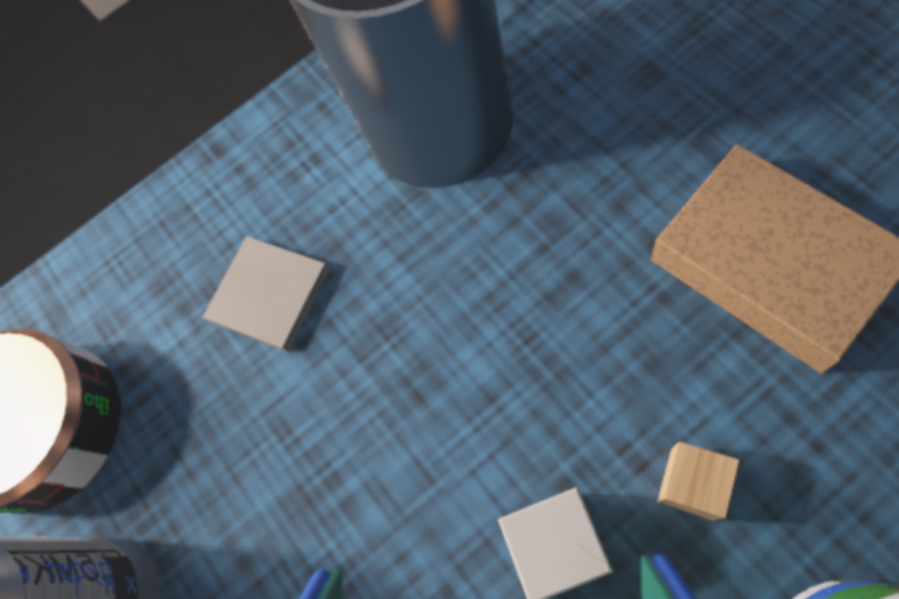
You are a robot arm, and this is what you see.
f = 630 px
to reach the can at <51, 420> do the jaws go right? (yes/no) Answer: no
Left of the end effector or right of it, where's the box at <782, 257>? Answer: right
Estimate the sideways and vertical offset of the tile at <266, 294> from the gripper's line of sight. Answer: left by 110 millimetres, up by 58 millimetres
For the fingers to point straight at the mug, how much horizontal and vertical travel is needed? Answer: left by 28 millimetres, up by 147 millimetres
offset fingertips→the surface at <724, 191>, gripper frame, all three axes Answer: right by 107 millimetres, up by 104 millimetres, forward by 165 millimetres
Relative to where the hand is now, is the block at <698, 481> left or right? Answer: right
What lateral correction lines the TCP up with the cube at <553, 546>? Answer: right by 25 millimetres
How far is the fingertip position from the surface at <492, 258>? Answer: 209 millimetres
